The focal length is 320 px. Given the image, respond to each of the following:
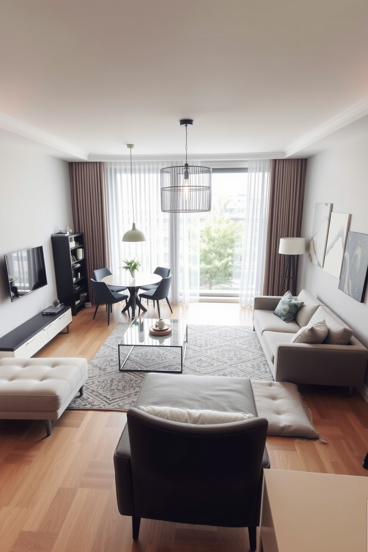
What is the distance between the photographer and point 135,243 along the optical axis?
19.6 ft

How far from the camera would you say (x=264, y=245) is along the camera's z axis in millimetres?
5723

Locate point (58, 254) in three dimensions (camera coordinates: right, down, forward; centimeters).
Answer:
(-199, -34, 507)

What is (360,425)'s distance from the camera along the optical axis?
2.76 meters

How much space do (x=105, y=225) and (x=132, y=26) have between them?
4414 millimetres

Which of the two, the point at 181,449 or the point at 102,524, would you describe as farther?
the point at 102,524

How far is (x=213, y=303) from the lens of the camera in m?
6.21

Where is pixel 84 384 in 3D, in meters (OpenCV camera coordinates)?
(-1.05, 1.15, 3.38)

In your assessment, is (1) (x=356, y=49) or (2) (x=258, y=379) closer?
(1) (x=356, y=49)

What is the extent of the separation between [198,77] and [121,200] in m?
3.86

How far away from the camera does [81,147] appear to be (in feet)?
15.6

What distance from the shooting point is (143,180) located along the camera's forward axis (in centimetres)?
576

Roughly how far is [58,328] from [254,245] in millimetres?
3524

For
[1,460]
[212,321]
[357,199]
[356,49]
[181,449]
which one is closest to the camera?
[181,449]

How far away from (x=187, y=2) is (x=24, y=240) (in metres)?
3.58

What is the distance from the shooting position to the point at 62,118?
10.5 feet

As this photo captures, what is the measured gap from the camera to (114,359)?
12.9 feet

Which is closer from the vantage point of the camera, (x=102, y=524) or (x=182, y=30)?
(x=182, y=30)

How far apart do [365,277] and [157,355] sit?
2.51 m

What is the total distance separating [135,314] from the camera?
17.5 ft

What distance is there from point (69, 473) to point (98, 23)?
2.77m

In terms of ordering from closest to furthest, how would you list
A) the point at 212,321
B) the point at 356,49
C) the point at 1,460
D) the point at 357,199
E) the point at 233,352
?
the point at 356,49, the point at 1,460, the point at 357,199, the point at 233,352, the point at 212,321

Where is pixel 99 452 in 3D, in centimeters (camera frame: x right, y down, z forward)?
(-66, 136, 247)
